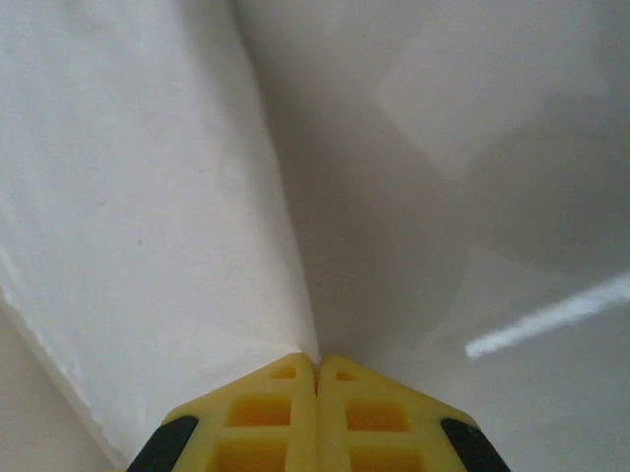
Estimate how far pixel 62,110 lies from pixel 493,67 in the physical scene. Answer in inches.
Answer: About 8.9 in apart.
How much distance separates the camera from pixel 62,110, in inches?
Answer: Close to 8.5 in.
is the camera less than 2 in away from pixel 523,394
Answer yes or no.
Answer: No
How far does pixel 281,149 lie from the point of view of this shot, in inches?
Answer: Depth: 5.1 in.
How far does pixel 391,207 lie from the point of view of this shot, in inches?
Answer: It's 4.5 in away.
